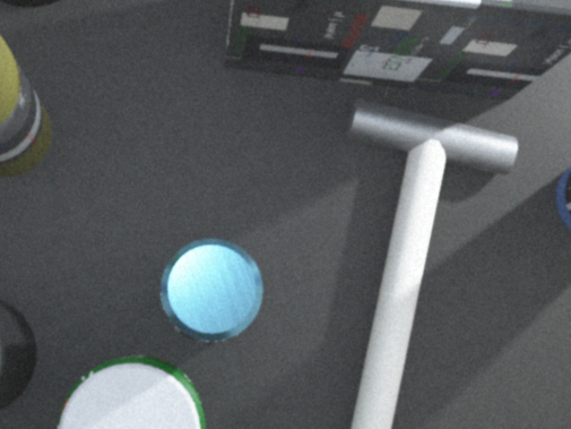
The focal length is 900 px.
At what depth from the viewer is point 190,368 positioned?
1.924 feet

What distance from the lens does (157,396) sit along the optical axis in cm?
48.2

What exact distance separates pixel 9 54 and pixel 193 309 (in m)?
0.163

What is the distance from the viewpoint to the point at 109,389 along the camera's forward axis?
48.0 cm

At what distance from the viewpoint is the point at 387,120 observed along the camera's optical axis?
0.597 meters

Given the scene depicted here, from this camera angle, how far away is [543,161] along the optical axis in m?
0.633

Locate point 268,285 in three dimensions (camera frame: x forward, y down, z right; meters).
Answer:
(0.600, 0.047, -0.011)

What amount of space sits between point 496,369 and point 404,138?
0.544 feet

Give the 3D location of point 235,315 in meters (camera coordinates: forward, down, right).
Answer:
(0.461, 0.052, -0.026)

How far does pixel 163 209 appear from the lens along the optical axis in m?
0.599

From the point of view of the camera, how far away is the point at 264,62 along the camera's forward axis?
59.9cm

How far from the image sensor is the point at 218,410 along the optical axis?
58.5 cm

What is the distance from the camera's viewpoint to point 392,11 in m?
0.494

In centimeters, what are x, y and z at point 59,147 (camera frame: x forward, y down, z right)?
(59.7, -4.5, -15.2)
